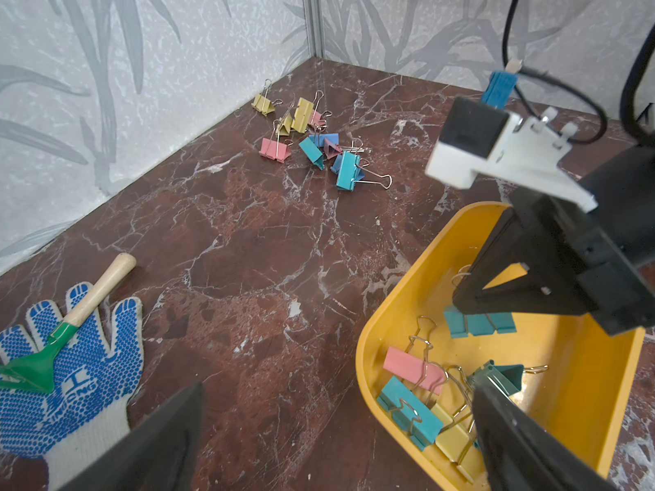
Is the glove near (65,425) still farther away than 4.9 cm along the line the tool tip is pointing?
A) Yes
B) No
A) Yes
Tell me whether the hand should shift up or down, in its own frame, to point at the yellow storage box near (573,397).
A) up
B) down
B) down
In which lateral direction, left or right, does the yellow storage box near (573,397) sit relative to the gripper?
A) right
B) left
A) right
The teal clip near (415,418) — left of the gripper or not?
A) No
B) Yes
A) No
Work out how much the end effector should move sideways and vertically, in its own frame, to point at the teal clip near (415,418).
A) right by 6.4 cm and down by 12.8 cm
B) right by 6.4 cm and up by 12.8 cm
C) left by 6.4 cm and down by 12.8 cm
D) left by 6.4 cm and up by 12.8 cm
A) right by 6.4 cm and down by 12.8 cm
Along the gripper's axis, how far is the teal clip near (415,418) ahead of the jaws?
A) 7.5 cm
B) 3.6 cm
A) 7.5 cm
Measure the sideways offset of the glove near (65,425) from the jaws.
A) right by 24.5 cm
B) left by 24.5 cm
B) left by 24.5 cm
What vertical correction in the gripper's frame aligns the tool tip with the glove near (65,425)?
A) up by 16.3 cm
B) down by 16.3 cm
B) down by 16.3 cm
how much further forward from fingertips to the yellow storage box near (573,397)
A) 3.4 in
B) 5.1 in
A) 3.4 in
